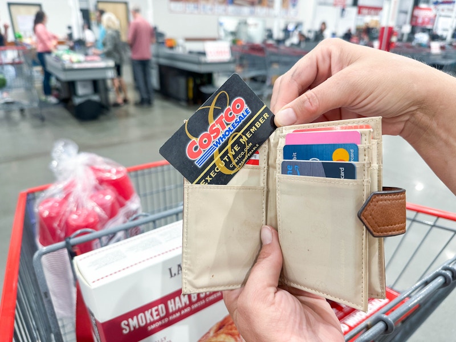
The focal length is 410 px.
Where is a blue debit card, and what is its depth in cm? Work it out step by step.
Pixel: (321, 152)
Edges: (283, 152), (357, 152)
Size in pixels = 357 - 283 = 74 px
Actual size ≈ 7.8 cm
Distance = focal length · actual size / size in pixels = 410 · 7.8 / 74 = 43.2 cm
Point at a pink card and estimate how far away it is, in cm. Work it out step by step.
Pixel: (324, 137)
Edges: (285, 138), (360, 136)
Size in pixels = √((360 - 285)² + (138 - 136)²) = 75 px
Actual size ≈ 7.8 cm
Distance = focal length · actual size / size in pixels = 410 · 7.8 / 75 = 42.6 cm
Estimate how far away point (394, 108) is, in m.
0.561
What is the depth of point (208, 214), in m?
0.486
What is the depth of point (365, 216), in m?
0.411
